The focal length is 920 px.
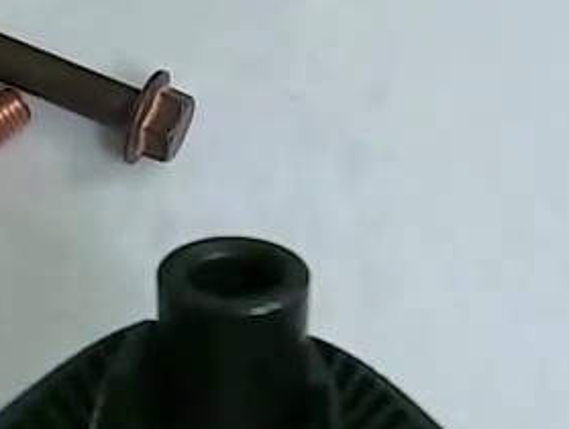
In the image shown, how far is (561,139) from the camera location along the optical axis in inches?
8.73

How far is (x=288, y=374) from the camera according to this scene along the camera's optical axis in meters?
0.12

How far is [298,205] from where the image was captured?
0.20 meters

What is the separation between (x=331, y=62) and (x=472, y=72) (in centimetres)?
3.5

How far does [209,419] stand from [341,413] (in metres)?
0.02

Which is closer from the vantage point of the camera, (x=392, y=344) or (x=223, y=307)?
(x=223, y=307)

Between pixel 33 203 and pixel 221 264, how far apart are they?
0.249ft

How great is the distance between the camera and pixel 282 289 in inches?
4.86

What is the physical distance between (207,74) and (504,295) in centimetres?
8.3

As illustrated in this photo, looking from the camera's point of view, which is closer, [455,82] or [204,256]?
[204,256]

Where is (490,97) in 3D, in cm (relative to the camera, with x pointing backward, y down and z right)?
(-22.2, -2.8, 4.9)

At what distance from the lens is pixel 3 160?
19.4 cm

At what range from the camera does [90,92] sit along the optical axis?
0.20 meters

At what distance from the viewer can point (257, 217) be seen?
20.0cm

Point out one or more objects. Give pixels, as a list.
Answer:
- sleeve (235, 295)

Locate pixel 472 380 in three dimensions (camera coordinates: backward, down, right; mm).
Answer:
(-197, 36, 40)

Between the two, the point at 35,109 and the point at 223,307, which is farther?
the point at 35,109

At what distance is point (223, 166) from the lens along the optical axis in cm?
20.3
